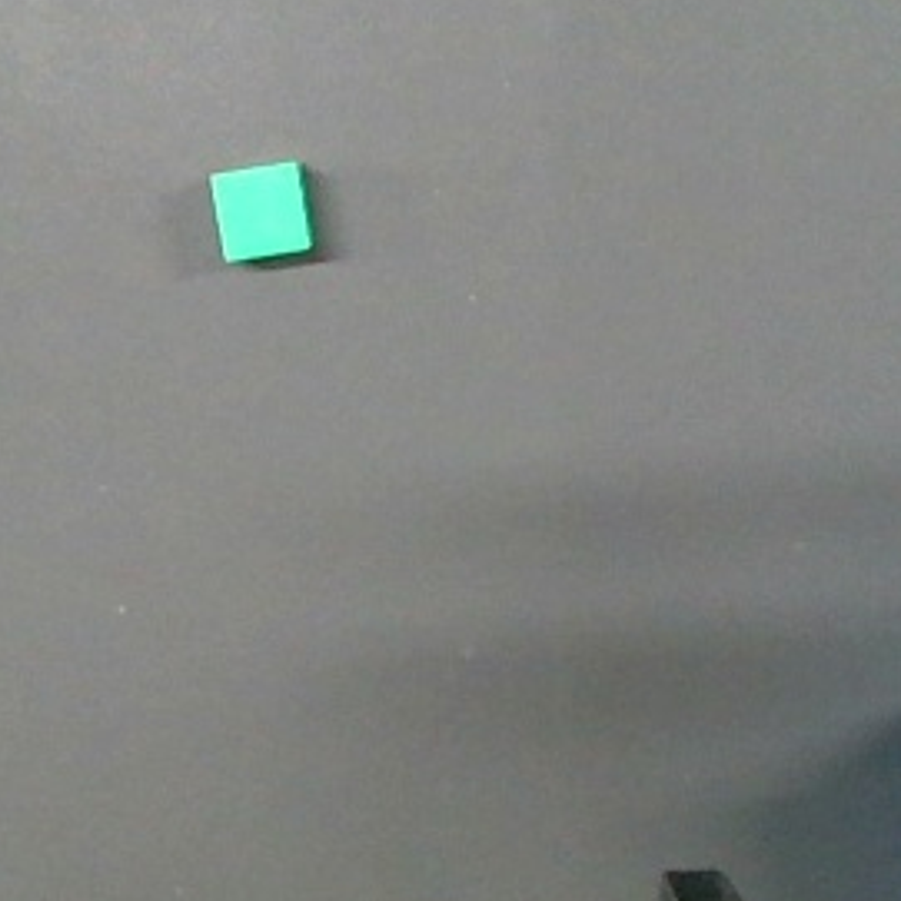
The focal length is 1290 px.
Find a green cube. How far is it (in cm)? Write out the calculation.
Position in the image: (260, 207)
Opposite edges: (255, 166), (269, 258)
Span in the image = √((269 − 255)² + (258 − 166)²) = 93 px
Actual span ≈ 3.7 cm
Depth = focal length × actual span ÷ span in the image = 1290 × 3.7 ÷ 93 = 51.3 cm
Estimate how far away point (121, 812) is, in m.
0.618
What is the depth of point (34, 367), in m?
0.569
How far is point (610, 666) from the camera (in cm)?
59.9
